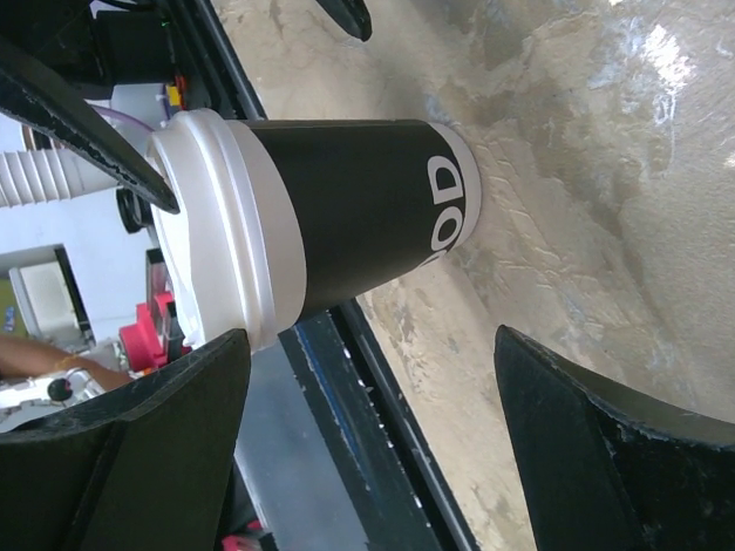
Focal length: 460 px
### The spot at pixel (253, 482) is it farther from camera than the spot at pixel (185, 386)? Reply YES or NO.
YES.

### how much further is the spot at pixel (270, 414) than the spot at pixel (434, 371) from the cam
Around 28.4 cm.

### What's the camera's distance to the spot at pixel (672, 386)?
Around 15.2 cm.

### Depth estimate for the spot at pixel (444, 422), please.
Around 27.0 cm.

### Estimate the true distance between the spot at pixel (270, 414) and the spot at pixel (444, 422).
Around 33.1 cm.

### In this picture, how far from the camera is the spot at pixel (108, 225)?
Around 235.4 cm.

